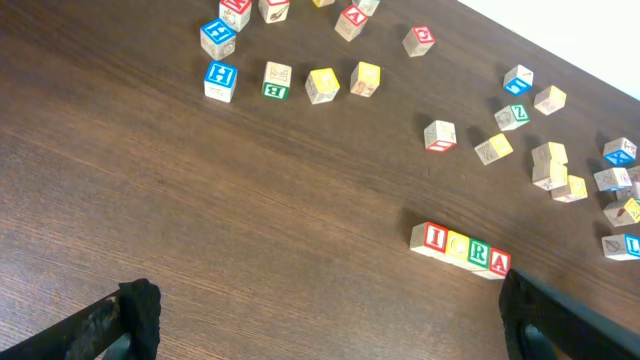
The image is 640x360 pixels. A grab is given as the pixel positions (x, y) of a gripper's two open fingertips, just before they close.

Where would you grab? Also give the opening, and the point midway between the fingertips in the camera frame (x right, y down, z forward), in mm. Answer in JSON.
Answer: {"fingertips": [[481, 138], [496, 164]], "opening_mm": 44, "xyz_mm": [248, -43, 476]}

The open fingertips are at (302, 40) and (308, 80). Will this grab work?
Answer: No

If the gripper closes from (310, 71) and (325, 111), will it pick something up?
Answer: Yes

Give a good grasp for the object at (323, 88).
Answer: [[301, 100], [341, 90]]

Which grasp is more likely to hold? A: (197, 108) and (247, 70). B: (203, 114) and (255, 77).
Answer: A

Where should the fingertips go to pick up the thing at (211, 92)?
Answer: [[198, 80], [243, 92]]

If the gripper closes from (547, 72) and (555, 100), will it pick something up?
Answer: No

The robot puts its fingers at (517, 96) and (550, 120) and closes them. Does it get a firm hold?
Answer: No

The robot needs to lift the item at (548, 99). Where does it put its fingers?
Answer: [[529, 88], [561, 111]]

